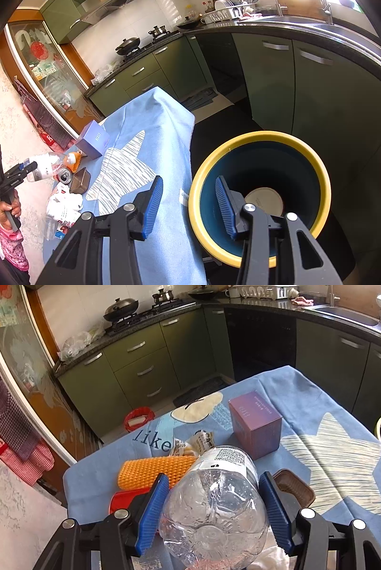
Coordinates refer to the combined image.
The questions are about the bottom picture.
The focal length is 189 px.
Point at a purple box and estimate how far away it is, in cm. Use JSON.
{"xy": [256, 424], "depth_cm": 25.5}
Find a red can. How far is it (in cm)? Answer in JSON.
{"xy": [124, 500], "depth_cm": 22.8}
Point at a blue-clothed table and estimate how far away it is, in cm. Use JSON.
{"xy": [350, 505], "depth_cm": 20.9}
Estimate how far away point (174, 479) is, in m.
0.278
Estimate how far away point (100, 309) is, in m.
1.219
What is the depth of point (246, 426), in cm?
26.2
